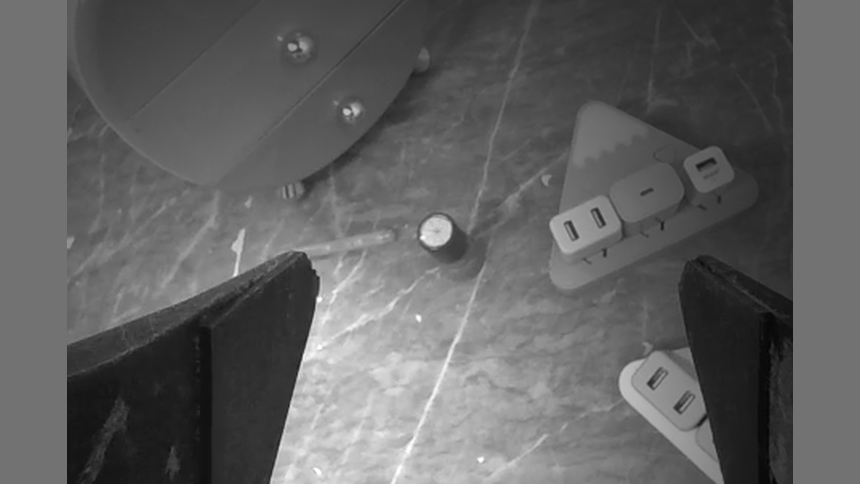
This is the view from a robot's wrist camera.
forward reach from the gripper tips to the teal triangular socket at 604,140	22.4 cm
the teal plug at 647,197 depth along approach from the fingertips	15.7 cm
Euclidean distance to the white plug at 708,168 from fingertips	26.9 cm
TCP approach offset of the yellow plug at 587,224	14.3 cm
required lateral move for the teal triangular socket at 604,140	right
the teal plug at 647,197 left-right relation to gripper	right
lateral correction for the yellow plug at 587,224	right
